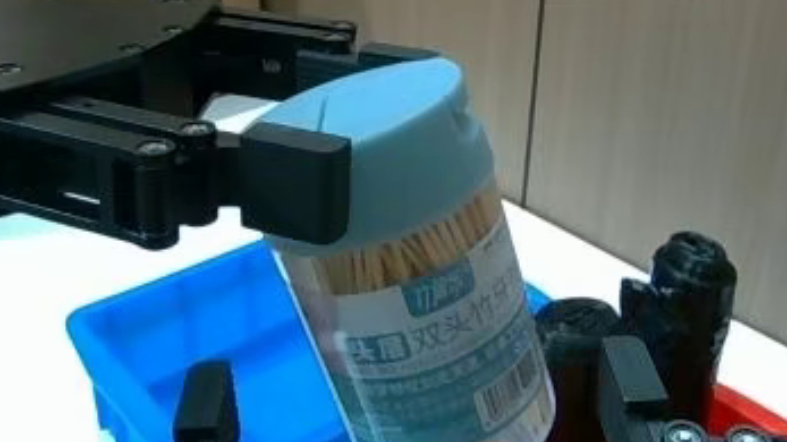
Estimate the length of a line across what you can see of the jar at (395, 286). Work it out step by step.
Real span ≈ 4.5 cm
Endpoints: (301, 310), (516, 256)
Span in the image = √((516 - 301)² + (310 - 256)²) = 222 px
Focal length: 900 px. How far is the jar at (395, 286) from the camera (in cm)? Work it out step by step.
Distance = focal length × real span / span in the image = 900 × 4.5 / 222 = 18.2 cm
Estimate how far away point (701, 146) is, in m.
0.64
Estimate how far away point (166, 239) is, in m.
0.15
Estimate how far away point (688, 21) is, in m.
0.63
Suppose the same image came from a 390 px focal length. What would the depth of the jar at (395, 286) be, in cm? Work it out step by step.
Distance = focal length × real span / span in the image = 390 × 4.5 / 222 = 7.9 cm
